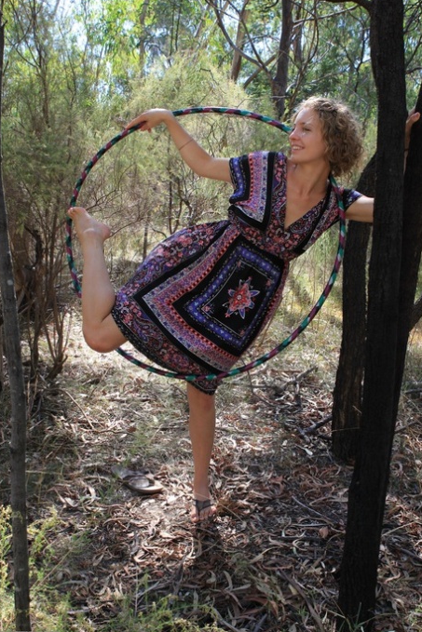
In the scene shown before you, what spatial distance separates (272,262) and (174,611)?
4.65ft

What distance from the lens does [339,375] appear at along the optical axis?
134 inches

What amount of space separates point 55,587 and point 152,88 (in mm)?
4242

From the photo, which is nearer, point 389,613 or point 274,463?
point 389,613

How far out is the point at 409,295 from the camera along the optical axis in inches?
83.7

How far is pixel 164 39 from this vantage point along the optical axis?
1873 cm

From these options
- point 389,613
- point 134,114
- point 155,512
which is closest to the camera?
point 389,613

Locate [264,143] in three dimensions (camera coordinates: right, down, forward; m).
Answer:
(0.42, -1.36, 4.93)

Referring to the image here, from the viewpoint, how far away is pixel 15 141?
3.43m

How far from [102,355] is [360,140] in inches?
117

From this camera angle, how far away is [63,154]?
349 centimetres

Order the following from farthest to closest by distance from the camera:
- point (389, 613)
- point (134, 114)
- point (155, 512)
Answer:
point (134, 114) → point (155, 512) → point (389, 613)

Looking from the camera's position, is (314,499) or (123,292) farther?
(314,499)

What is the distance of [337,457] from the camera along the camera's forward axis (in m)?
3.49

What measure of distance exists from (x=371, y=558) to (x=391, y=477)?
124 cm

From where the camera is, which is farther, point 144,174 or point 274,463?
point 144,174

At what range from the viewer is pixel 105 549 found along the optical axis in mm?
2741

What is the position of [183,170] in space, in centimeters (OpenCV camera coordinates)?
(-21, -116, 496)

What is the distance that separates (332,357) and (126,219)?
200 centimetres

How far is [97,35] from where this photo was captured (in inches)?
184

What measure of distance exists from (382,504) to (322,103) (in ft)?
4.99

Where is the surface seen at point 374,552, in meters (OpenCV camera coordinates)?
(0.56, 0.82, 2.15)

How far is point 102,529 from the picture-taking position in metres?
2.88
